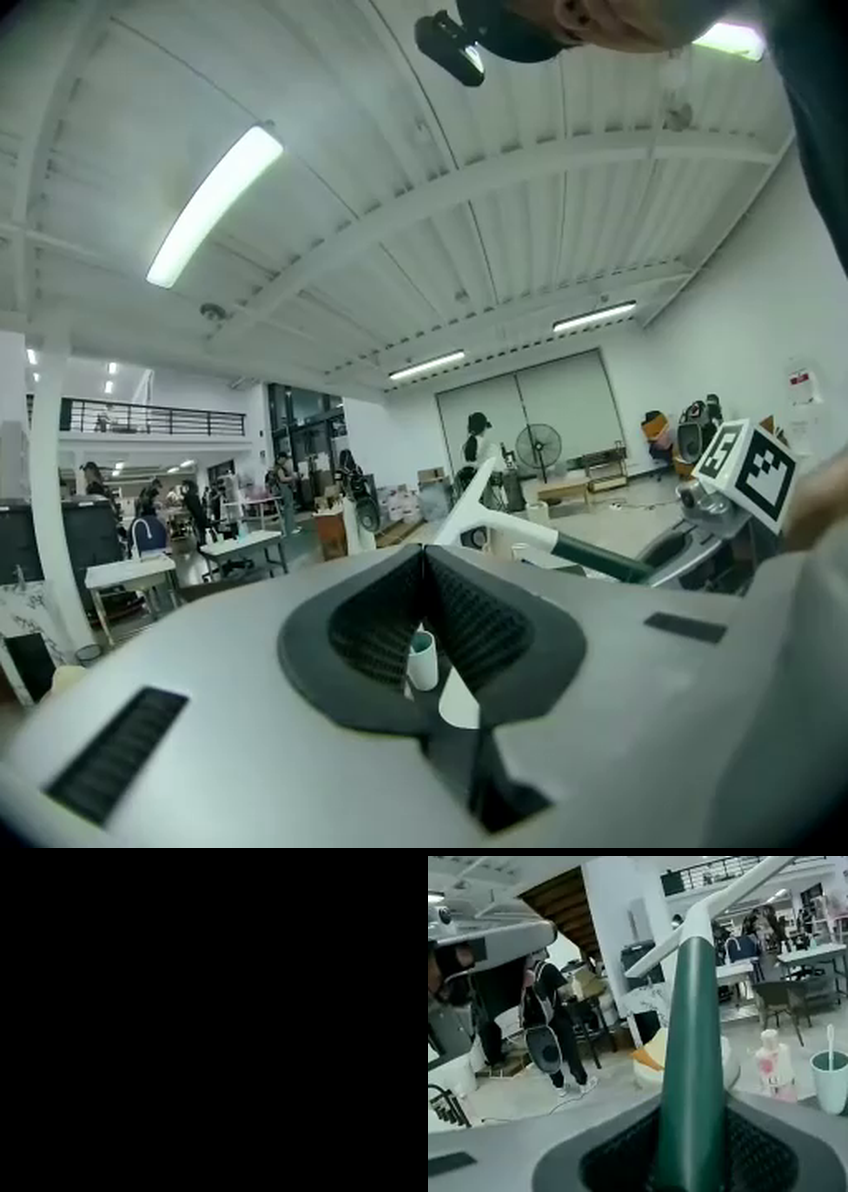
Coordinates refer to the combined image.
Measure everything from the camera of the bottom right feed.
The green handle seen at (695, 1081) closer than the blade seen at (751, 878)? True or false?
true
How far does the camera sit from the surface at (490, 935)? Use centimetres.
Looks like 18.3 cm.
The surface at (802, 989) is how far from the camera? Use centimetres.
Somewhere near 185.2 cm.
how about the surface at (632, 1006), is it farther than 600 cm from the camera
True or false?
false
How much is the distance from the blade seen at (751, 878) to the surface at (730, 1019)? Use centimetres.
269.4 cm or so.
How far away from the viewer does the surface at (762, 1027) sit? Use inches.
Somewhere near 97.5 in.
